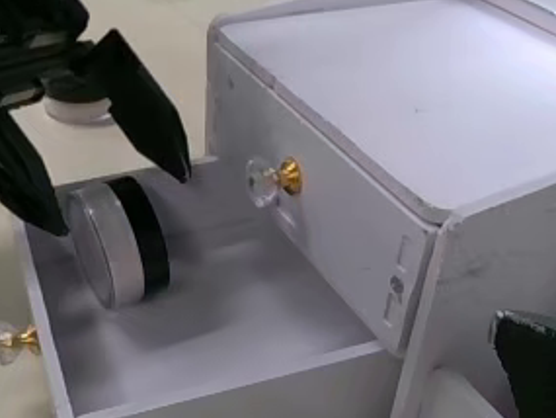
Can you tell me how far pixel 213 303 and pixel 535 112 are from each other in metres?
0.155

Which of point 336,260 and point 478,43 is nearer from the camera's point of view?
point 336,260

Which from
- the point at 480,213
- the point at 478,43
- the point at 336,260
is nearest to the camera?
the point at 480,213

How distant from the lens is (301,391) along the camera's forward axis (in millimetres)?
265

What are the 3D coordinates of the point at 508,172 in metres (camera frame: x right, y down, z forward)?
(0.071, -0.011, 0.251)

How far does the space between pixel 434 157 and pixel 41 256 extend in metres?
0.192

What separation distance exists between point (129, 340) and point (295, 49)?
0.142 m

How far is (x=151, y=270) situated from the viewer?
0.321 meters

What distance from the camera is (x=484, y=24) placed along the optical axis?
365 millimetres

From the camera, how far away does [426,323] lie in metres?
0.242

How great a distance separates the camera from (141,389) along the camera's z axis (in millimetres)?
304

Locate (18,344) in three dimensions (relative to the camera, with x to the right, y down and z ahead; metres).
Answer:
(-0.103, 0.054, 0.291)

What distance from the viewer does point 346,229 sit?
0.272m

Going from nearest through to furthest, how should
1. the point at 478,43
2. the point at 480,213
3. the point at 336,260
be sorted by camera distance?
the point at 480,213 → the point at 336,260 → the point at 478,43

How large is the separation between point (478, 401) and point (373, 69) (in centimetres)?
13.9

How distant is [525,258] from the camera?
0.250 meters

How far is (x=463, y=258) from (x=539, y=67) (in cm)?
12.6

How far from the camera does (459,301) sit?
0.808ft

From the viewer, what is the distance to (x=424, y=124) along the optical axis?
10.96 inches

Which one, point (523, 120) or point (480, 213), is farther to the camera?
point (523, 120)

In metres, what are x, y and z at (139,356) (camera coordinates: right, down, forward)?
(-0.058, 0.063, 0.318)

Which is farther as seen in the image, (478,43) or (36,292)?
(478,43)

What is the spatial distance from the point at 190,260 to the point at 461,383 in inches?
6.30
